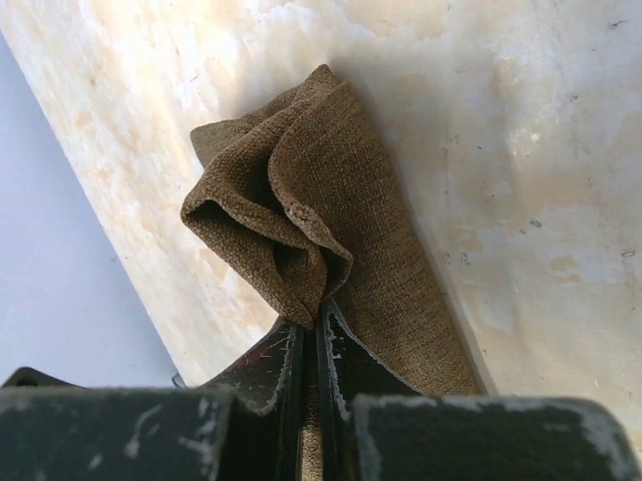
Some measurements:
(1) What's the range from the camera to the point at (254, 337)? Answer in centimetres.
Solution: 32.3
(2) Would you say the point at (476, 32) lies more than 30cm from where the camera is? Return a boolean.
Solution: False
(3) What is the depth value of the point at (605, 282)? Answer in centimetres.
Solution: 10.8
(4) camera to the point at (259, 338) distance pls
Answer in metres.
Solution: 0.315
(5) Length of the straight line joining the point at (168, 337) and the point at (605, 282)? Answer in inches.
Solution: 21.6
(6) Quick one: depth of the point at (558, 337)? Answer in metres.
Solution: 0.126
